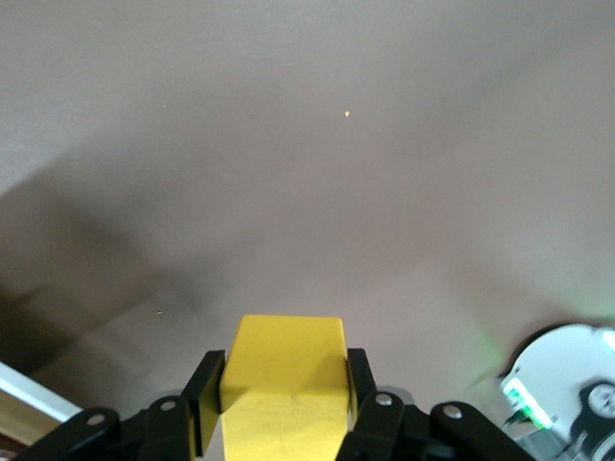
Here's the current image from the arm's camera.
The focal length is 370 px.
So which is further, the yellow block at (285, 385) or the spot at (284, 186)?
The spot at (284, 186), it's more distant.
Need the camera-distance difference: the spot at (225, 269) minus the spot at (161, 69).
Approximately 10.5 cm.
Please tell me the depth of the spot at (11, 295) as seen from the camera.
40.2 cm, roughly.
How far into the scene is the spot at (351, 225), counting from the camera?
Maybe 42.2 cm.
